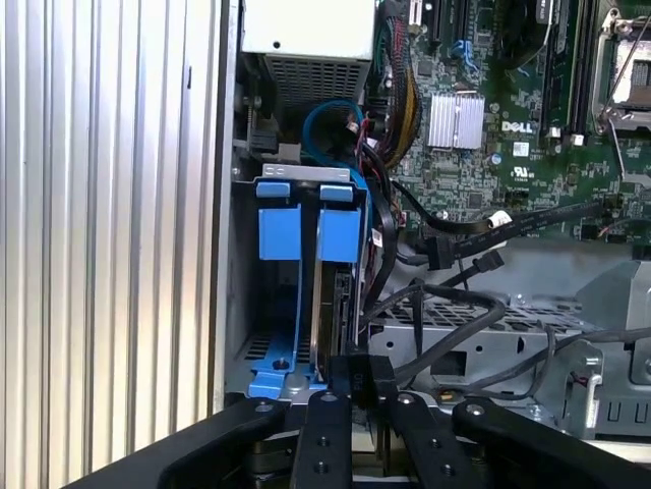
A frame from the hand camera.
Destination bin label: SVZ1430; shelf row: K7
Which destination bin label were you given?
The destination bin label is SVZ1430.
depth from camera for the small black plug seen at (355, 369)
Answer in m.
0.159
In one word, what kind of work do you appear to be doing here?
Disassembly
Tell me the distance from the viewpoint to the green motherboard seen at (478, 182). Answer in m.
0.340
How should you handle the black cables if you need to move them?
Hold them by their connectors and move them gently, without yanking on the wires.
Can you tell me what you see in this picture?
I see a black gripper reaching into an open Dell computer chassis with a green motherboard, bundled cables and blue plastic drive holders, next to a ribbed metallic surface.
